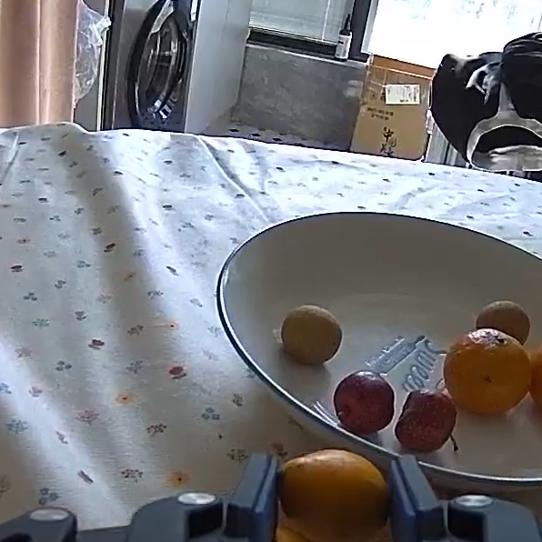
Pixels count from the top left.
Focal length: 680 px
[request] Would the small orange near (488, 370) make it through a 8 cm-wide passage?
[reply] yes
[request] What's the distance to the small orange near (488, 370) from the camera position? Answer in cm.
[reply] ~29.1 cm
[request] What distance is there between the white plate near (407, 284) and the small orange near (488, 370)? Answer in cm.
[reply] ~9.6 cm
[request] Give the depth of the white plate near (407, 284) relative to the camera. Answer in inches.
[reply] ~14.7 in
